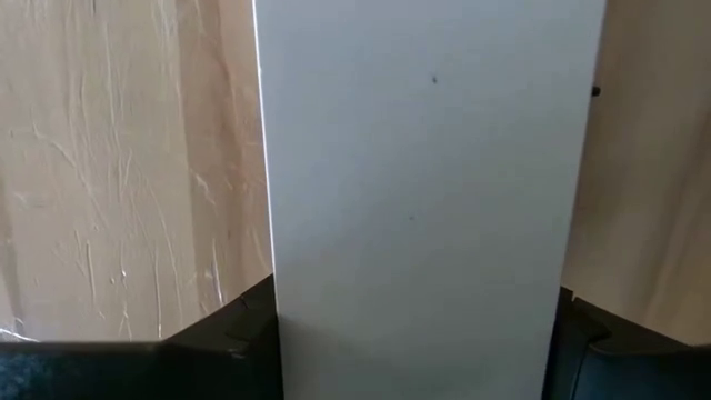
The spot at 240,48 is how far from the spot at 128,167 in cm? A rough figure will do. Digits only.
6
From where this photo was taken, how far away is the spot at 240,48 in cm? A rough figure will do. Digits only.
11
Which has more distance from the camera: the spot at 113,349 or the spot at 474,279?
spot at 474,279
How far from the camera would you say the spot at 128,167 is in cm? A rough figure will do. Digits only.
13
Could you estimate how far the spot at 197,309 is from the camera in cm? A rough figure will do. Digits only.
14
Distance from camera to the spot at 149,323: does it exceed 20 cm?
Nope
